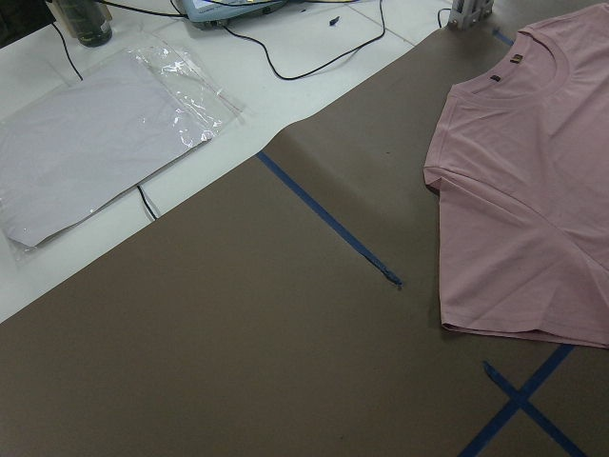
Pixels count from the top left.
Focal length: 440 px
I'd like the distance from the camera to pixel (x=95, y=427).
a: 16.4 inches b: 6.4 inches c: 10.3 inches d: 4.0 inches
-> a
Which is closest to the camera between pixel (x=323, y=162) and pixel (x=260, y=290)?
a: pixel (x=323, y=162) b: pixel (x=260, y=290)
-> b
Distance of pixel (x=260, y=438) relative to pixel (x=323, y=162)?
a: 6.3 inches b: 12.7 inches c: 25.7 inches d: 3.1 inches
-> b
